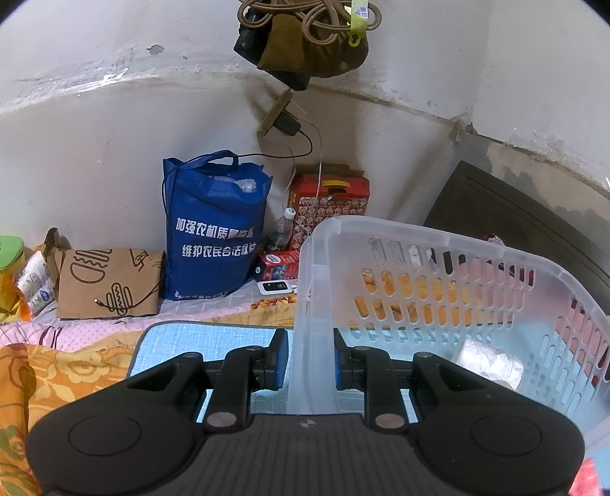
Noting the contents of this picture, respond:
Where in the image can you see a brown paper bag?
(106, 282)

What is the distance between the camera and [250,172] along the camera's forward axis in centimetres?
67.5

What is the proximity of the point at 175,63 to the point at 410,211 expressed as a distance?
1.00 m

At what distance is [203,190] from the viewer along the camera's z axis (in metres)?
0.57

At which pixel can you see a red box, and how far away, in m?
(327, 202), 0.837 m

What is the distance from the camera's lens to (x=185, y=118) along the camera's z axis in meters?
0.57

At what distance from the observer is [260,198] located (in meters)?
0.63

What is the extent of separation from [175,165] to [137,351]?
0.50 metres

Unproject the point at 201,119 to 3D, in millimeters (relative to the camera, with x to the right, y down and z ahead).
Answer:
(-252, -372, 589)

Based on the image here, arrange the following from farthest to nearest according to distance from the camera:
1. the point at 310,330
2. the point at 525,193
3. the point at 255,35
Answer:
the point at 525,193
the point at 255,35
the point at 310,330

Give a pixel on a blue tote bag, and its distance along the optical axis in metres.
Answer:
(214, 228), 0.618 metres

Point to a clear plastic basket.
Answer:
(450, 275)

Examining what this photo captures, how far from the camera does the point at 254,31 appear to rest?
1.200 ft

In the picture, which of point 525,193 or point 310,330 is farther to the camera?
point 525,193

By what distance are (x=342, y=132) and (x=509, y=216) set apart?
0.67 metres

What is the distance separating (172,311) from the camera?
65.3cm

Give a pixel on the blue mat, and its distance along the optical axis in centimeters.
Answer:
(214, 343), 24.5 centimeters

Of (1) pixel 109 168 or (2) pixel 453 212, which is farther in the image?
(2) pixel 453 212

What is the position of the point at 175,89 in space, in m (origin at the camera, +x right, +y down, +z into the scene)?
(-0.302, -0.427, 0.513)

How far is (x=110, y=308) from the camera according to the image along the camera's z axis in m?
0.58

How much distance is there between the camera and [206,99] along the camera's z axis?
56.3 centimetres

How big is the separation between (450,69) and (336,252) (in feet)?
3.51
